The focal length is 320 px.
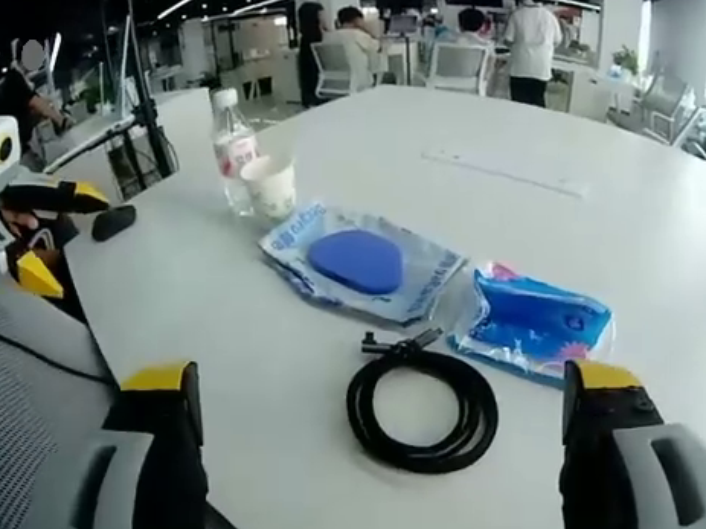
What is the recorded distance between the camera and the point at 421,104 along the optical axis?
0.846 meters

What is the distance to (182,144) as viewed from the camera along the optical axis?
70.16 inches

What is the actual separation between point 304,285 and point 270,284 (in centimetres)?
4.2

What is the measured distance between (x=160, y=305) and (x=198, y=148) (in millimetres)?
1958

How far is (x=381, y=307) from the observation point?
0.291m

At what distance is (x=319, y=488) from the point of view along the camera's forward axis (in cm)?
18.1

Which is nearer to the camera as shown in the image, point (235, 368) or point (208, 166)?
point (235, 368)

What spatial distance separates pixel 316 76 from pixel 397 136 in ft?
10.426

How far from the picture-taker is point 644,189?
416 millimetres

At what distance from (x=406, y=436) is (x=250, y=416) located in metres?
0.119

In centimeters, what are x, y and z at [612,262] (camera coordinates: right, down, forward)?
(31.3, 0.8, 30.1)

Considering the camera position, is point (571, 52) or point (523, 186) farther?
point (571, 52)

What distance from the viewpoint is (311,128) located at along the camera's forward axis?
72.8 centimetres

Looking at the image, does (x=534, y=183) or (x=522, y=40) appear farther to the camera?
(x=522, y=40)

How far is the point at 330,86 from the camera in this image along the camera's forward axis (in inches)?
105.32

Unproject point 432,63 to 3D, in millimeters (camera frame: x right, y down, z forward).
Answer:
(575, -1500, 2019)

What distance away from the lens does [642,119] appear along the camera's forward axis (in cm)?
154.0
